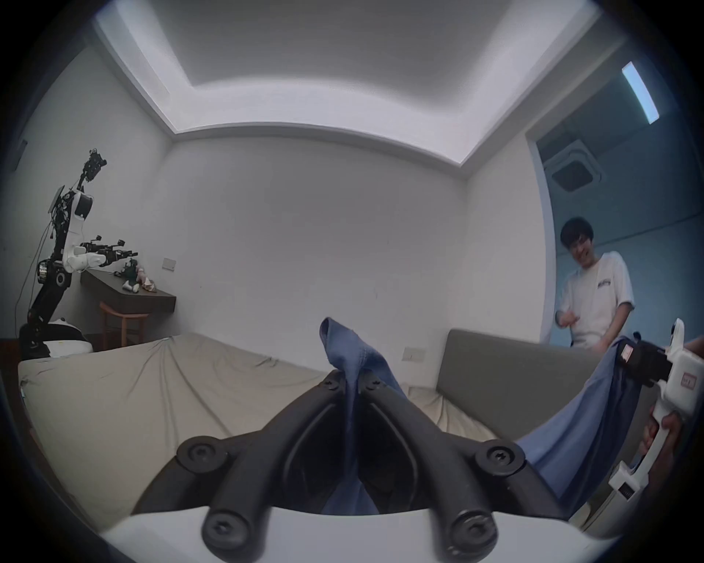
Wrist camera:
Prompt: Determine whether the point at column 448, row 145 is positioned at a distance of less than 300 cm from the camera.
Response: Yes

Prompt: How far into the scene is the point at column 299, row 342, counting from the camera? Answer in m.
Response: 1.454 m from the camera.

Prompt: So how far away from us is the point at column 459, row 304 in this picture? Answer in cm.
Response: The camera is 155.0 cm from the point at column 459, row 304.

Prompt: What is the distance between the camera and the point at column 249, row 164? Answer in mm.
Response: Roughly 1551 mm.

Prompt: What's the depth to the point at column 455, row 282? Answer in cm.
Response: About 159.4 cm from the camera.

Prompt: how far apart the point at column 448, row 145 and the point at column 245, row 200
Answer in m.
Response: About 1.831 m, straight-line.

